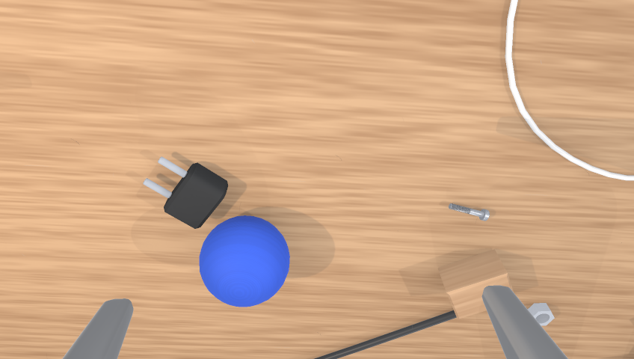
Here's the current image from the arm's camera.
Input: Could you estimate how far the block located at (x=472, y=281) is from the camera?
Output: The block located at (x=472, y=281) sits 305 millimetres from the camera.
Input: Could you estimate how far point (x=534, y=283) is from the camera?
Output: Point (x=534, y=283) sits 339 millimetres from the camera.
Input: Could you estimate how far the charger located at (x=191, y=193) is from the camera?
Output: The charger located at (x=191, y=193) sits 270 millimetres from the camera.
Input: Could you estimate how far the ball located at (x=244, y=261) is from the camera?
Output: The ball located at (x=244, y=261) sits 259 millimetres from the camera.
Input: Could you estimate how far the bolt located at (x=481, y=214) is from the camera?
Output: The bolt located at (x=481, y=214) sits 299 millimetres from the camera.
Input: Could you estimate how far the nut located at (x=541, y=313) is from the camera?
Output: The nut located at (x=541, y=313) sits 344 millimetres from the camera.
